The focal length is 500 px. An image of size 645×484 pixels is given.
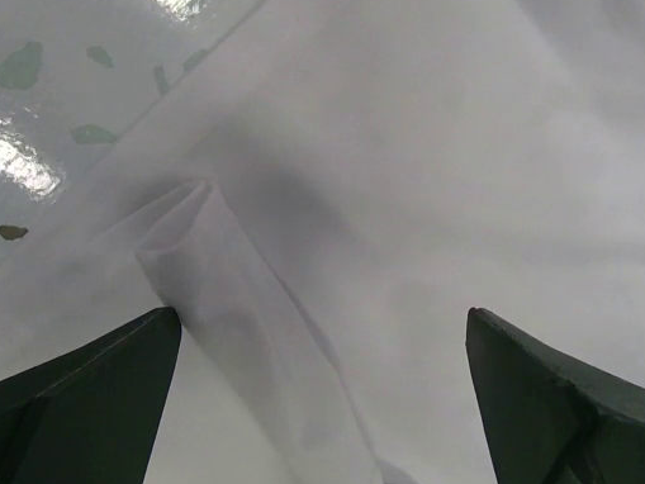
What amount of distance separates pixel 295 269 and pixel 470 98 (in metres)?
0.10

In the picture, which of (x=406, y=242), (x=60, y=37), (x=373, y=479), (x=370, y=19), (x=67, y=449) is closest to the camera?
(x=67, y=449)

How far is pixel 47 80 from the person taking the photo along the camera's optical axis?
157 millimetres

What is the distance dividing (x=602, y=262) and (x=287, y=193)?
0.522 ft

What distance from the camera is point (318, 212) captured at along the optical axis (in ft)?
0.62

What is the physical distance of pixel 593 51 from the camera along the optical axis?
19.9 cm

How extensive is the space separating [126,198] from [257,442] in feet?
0.38

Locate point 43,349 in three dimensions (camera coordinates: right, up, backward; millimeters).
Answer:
(-99, -38, -180)

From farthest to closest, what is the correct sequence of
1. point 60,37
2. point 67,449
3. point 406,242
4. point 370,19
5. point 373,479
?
1. point 373,479
2. point 406,242
3. point 370,19
4. point 60,37
5. point 67,449

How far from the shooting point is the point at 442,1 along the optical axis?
0.18 m

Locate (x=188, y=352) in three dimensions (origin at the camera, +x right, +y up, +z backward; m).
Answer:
(-0.052, -0.043, -0.194)

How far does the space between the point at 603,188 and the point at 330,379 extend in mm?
152

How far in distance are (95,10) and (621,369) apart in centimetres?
28.9

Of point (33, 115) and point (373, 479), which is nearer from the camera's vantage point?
point (33, 115)

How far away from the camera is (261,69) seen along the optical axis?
0.17 metres

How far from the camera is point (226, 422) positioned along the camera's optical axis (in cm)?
20.7

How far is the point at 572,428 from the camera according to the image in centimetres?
7.9

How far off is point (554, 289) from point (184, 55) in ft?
0.62

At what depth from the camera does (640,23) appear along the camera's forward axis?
0.660ft

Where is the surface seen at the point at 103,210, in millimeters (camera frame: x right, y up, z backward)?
(-75, 11, -172)

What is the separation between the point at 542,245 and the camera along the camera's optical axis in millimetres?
221

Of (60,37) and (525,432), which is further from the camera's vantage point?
(60,37)

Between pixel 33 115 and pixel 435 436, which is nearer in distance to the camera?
pixel 33 115
